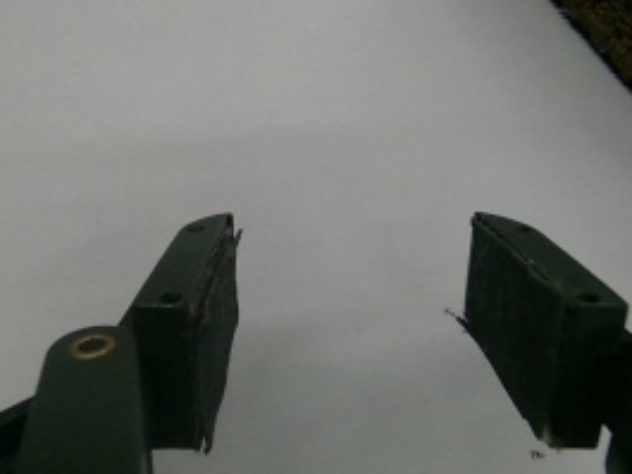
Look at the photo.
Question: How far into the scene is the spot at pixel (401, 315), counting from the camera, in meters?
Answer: 0.139m

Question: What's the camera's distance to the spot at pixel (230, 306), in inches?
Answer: 3.6in

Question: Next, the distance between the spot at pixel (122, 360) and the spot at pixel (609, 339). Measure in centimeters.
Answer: 6.4cm

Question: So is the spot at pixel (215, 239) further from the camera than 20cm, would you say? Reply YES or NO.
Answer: NO

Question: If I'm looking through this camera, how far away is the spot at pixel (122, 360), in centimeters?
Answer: 6.2cm

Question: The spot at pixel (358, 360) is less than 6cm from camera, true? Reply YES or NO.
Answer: NO

